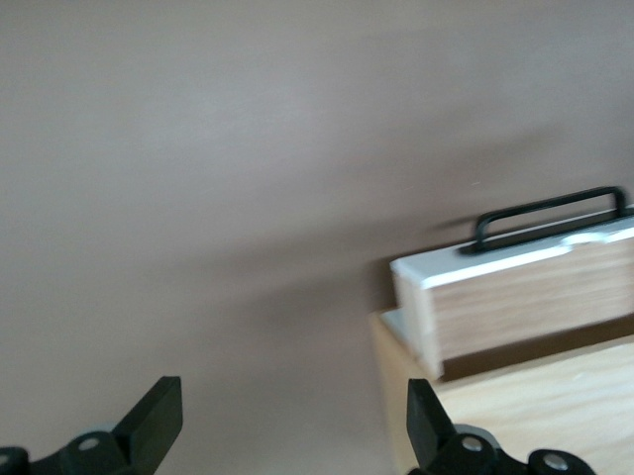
For a straight-on approach to the black bar handle, shift the end effector 12.4 inches right and 3.6 inches up.
The black bar handle lies ahead of the gripper tips, along the gripper axis, by 9.2 inches.
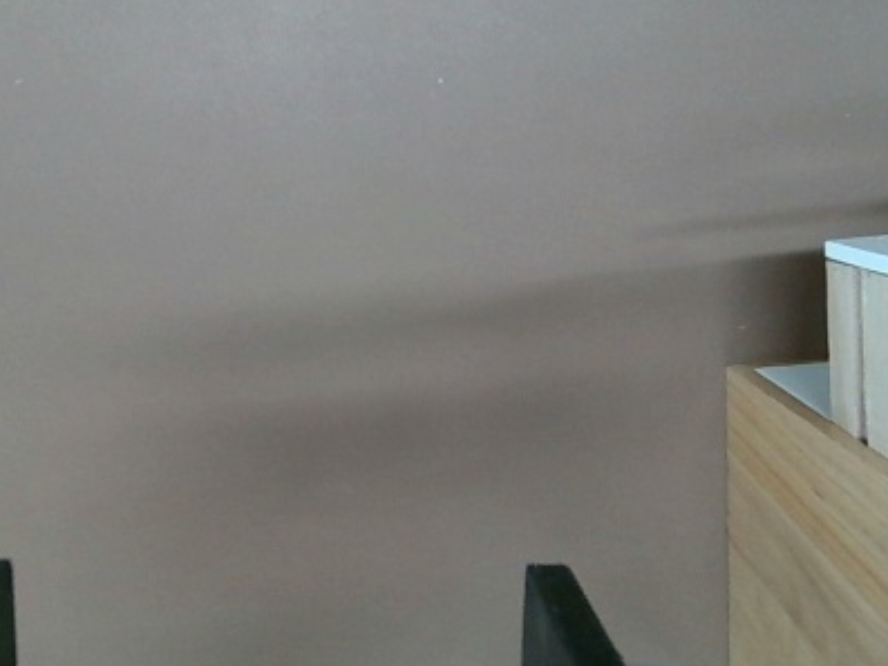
For a straight-on approach to the box located at 880,586, shift the end effector 10.5 inches right and 4.4 inches down.
The box located at 880,586 lies ahead of the gripper tips, along the gripper axis, by 8.9 inches.
